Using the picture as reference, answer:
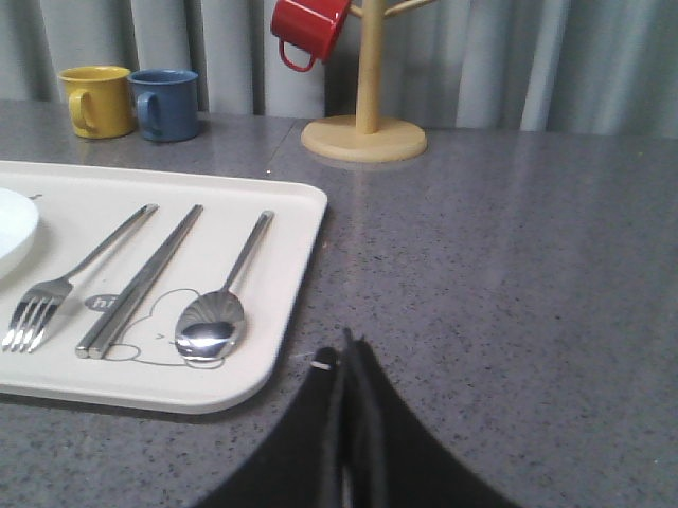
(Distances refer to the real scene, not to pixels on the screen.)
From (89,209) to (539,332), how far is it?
0.356 meters

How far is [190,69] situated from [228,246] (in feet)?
1.328

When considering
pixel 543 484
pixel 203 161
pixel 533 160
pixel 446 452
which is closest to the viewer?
pixel 446 452

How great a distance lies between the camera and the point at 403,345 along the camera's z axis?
295 mm

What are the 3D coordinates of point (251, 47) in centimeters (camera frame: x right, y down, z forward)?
(-11.1, -25.7, 69.1)

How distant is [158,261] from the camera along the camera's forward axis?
1.177 ft

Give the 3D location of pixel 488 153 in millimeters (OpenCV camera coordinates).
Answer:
(177, -101, 604)

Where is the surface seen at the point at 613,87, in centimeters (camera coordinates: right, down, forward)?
(34.3, -19.1, 64.9)

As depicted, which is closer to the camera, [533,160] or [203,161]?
[203,161]

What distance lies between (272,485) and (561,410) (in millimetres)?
229

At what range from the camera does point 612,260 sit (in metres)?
0.389

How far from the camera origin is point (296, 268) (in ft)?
1.191

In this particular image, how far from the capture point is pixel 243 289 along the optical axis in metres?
0.339

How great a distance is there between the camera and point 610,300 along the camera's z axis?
0.343 metres

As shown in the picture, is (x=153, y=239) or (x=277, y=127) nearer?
(x=153, y=239)

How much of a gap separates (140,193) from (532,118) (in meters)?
0.486

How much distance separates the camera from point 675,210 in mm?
475

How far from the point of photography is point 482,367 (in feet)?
0.922

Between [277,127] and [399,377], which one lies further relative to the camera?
[277,127]

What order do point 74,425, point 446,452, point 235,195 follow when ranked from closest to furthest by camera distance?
point 446,452, point 74,425, point 235,195

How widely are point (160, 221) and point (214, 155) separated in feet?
0.558

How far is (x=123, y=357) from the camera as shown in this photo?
0.918 feet

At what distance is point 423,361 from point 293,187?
0.229 meters
